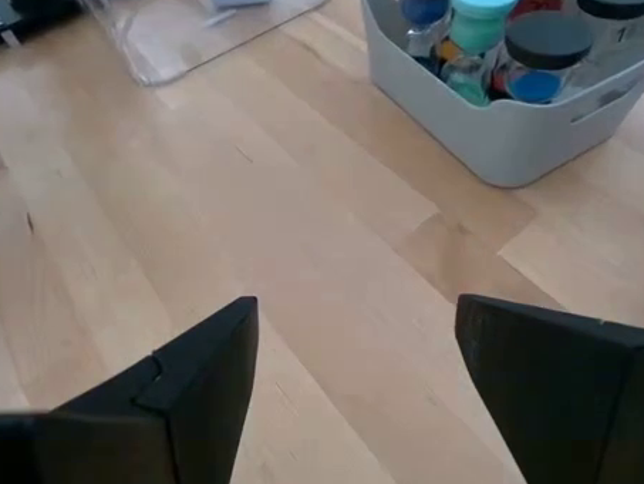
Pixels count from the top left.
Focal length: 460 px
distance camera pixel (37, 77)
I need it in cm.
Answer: 46.8 centimetres
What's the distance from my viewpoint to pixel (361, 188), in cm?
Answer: 34.2 centimetres
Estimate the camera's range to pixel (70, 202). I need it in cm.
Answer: 36.3 centimetres
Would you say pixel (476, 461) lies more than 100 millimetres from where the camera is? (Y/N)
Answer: Y
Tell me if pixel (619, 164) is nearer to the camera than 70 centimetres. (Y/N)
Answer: Y
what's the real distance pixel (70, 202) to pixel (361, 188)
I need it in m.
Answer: 0.229 metres
